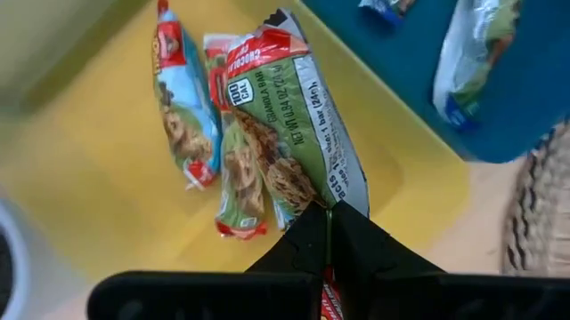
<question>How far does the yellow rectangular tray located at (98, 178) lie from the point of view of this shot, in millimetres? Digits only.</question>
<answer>220</answer>
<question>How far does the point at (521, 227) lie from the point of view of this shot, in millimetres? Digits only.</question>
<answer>205</answer>
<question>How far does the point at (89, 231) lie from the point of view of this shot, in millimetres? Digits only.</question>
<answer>220</answer>
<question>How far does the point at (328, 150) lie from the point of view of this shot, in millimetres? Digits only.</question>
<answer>91</answer>
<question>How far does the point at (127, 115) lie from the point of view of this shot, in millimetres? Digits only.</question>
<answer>221</answer>
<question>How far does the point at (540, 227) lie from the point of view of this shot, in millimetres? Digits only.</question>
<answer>204</answer>
